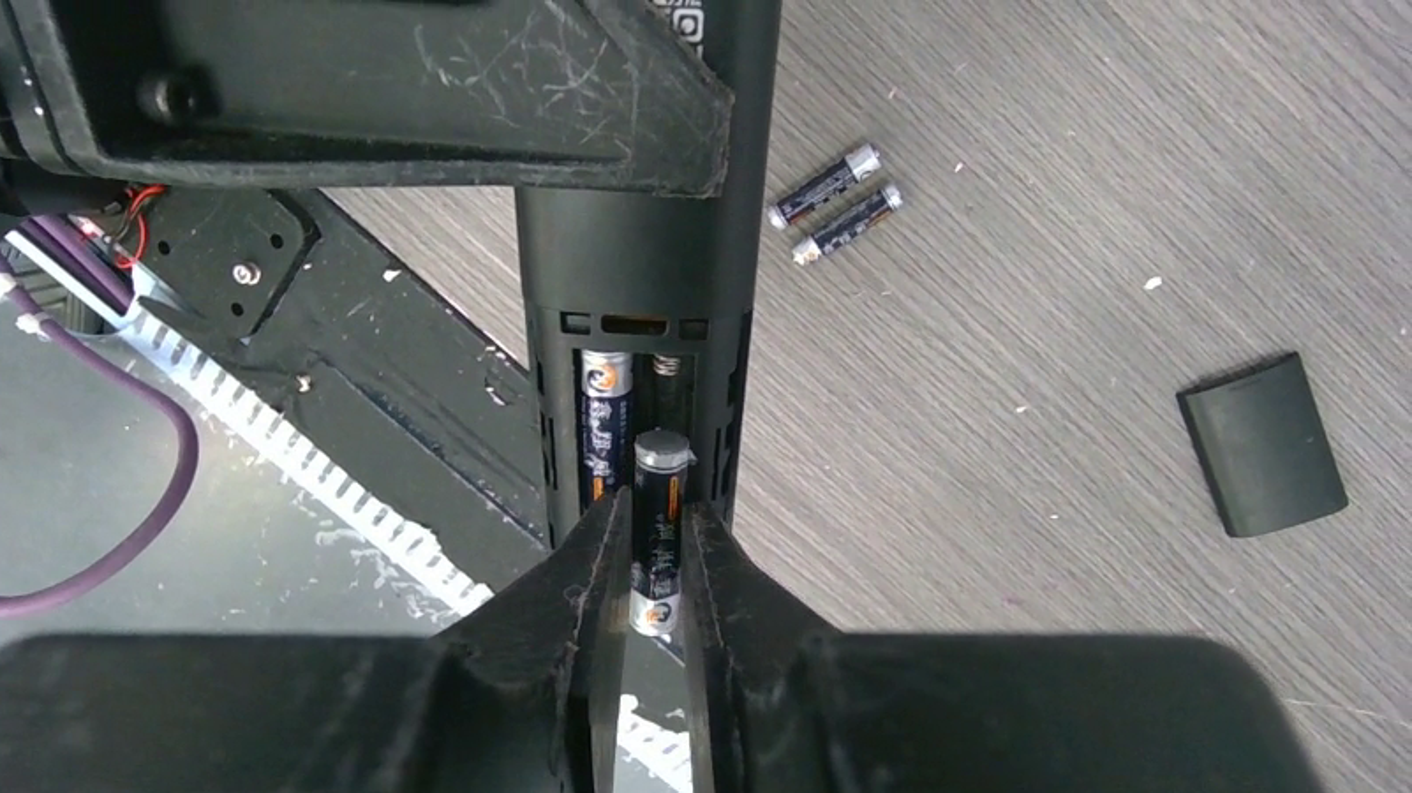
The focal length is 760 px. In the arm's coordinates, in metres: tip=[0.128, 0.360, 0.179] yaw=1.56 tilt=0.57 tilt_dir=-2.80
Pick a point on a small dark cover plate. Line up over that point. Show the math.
Small dark cover plate: pixel (1254, 422)
Where the gripper would land: (653, 511)
Gap right in the picture ≈ 0.184 m
Gap up in the picture ≈ -0.024 m (as if seen from straight overhead; perspective puts the point's pixel above the landing spot)
Picture right, in the arm's axes = (cos(yaw), sin(yaw)) = (cos(1.56), sin(1.56)) = (0.011, 1.000)
Picture up, in the arm's axes = (-sin(yaw), cos(yaw)) = (-1.000, 0.011)
Move = gap right * picture right + gap up * picture up = 0.184 * (0.011, 1.000) + (-0.024) * (-1.000, 0.011) = (0.026, 0.184) m
Target = tip + move = (0.128, 0.360) + (0.026, 0.184) = (0.154, 0.544) m
Distance to move = sqrt(0.026^2 + 0.184^2) = 0.186 m
Lined up before moving (within 0.02 m)? 0.186 >= 0.02, so no
